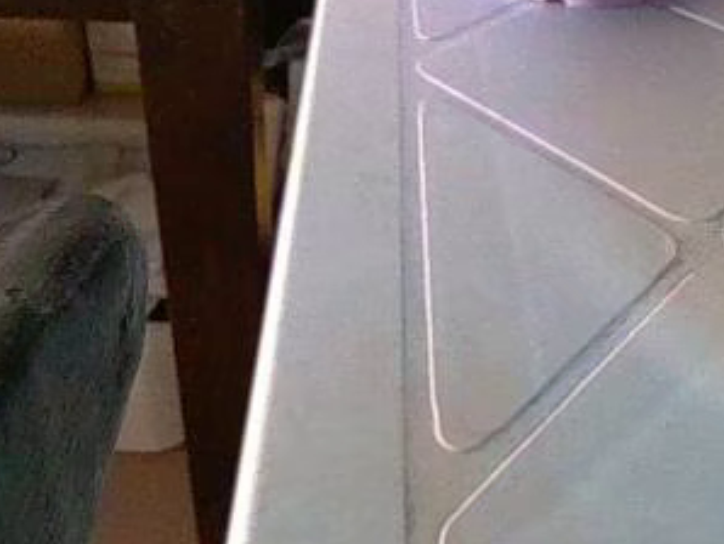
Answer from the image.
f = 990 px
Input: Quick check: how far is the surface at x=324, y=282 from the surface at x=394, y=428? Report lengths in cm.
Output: 4.1
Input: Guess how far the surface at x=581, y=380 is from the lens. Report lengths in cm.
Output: 18.2
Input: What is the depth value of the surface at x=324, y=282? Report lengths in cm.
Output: 20.1
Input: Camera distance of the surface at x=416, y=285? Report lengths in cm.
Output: 20.1
